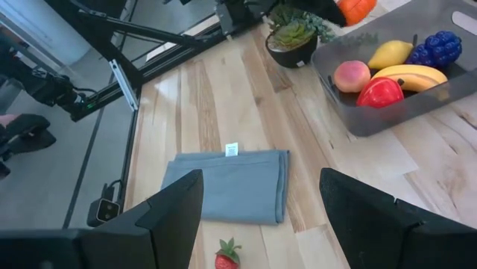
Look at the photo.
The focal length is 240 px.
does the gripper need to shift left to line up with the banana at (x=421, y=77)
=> no
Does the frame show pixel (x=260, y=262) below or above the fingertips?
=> In the frame, pixel (x=260, y=262) is below the fingertips.
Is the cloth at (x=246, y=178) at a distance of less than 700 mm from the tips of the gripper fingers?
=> yes
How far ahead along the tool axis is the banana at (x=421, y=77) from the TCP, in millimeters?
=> The banana at (x=421, y=77): 239 mm.
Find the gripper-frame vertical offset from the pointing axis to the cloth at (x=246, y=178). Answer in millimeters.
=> Go 143 mm down.
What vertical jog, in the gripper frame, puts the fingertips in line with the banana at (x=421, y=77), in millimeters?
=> Jog 16 mm up.
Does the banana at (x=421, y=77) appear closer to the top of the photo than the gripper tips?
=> Yes.
